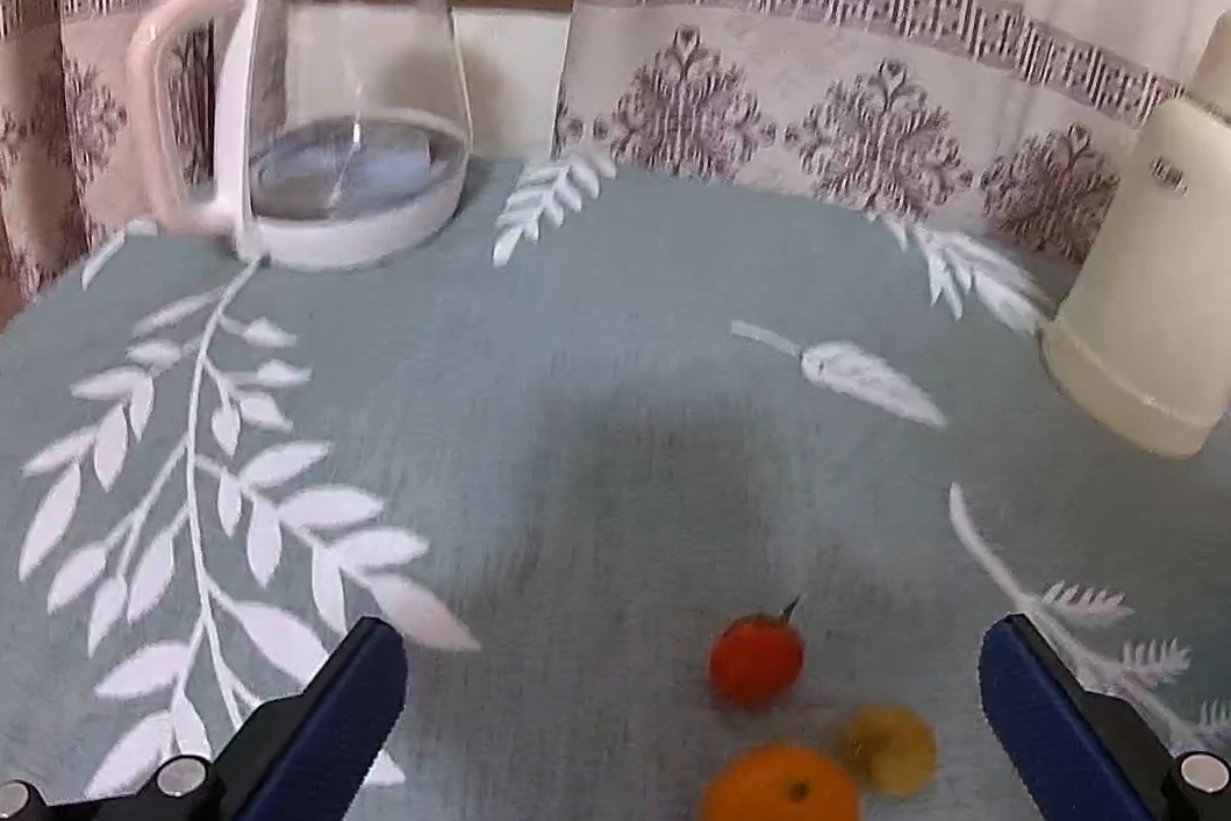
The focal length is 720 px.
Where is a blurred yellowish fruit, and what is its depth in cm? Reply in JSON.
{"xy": [887, 748], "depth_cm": 17.6}
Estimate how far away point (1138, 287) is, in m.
0.32
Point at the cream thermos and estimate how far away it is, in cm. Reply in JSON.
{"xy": [1207, 234], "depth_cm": 28.2}
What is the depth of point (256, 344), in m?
0.28
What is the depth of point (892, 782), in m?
0.17
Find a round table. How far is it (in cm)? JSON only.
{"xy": [579, 385], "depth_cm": 29.7}
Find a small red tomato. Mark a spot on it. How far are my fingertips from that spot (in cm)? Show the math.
Where the fingertips would meet: pixel (686, 611), depth ≈ 13.1 cm
Small red tomato: pixel (753, 661), depth ≈ 19.3 cm
Ahead = object depth - fingertip depth = 19.3 - 13.1 = 6.2 cm
Right of the fingertips ≈ 1.9 cm
Down from the fingertips ≈ 3.1 cm
Straight-line distance = √(ahead² + right² + down²) = √(6.2² + 1.9² + 3.1²) = 7.2 cm
